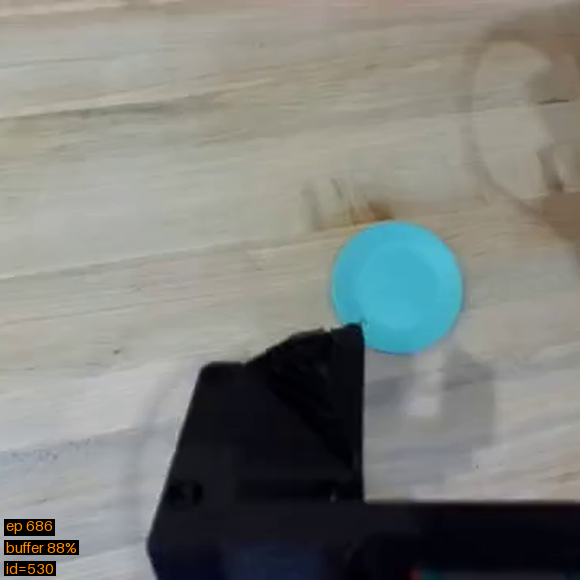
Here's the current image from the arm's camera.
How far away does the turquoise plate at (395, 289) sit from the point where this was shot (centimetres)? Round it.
51 cm
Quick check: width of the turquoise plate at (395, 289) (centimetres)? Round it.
12 cm
